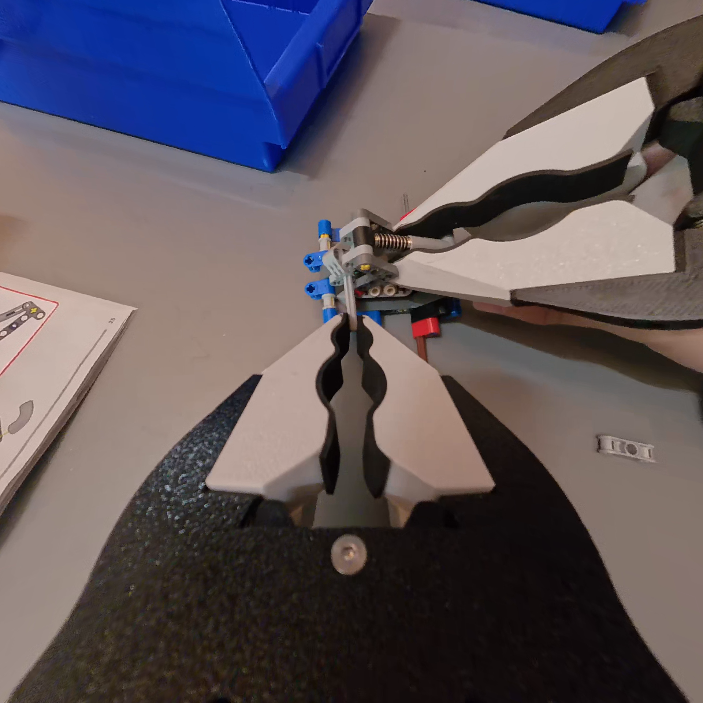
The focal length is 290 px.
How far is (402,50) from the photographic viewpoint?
25.3 centimetres

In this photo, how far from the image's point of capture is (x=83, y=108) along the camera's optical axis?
21.0 cm

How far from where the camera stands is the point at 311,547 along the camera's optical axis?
5.1 centimetres

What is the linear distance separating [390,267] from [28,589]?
0.689 ft

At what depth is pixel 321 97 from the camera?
234 mm

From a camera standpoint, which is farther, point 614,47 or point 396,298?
point 614,47

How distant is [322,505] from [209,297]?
0.131m

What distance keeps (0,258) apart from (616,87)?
1.054ft

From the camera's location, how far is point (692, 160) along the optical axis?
3.59 inches

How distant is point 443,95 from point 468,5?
21.2 centimetres

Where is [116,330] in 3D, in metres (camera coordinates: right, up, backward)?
(-0.132, 0.012, -0.166)

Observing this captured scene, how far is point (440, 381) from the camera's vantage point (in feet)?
0.312

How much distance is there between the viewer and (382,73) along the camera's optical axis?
0.243 m

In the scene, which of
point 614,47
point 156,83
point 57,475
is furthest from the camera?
point 614,47

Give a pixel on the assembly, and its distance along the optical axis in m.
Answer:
[361, 266], 0.124 m

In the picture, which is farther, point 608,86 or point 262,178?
point 262,178

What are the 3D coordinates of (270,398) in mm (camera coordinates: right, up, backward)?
(-24, -14, -88)

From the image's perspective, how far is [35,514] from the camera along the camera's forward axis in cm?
13.7

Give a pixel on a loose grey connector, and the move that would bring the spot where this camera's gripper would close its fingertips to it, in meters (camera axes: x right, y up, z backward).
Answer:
[625, 449], offset (0.128, -0.060, 0.015)

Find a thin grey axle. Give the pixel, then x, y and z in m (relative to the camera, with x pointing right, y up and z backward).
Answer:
(350, 300), at (-0.001, 0.024, -0.138)
